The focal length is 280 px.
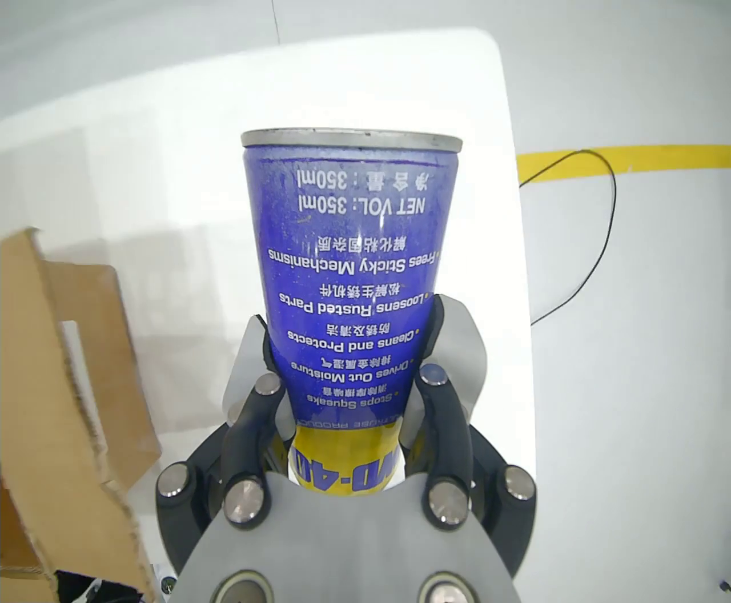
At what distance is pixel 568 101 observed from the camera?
0.980 meters

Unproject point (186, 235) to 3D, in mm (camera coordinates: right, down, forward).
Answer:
(-193, -66, 299)

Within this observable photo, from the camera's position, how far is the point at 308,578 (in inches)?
1.87

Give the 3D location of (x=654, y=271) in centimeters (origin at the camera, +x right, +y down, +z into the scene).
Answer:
(120.5, -10.3, 107.9)

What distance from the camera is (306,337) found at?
8.4 centimetres

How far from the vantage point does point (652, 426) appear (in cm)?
113.5

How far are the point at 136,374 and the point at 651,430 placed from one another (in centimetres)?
181.6

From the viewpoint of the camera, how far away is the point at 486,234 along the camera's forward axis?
326mm

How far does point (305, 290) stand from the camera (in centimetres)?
7.7

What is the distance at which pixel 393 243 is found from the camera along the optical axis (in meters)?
0.073

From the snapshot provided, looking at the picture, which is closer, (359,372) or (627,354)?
(359,372)

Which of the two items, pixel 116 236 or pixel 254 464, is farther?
pixel 116 236

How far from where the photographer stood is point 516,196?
1.063ft

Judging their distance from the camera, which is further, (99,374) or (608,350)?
(608,350)

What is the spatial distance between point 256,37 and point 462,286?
1002 mm

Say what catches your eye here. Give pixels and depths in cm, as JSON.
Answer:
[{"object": "spray can", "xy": [347, 258], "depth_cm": 7.2}]

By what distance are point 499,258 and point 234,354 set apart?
33.0 centimetres

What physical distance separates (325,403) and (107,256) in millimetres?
345
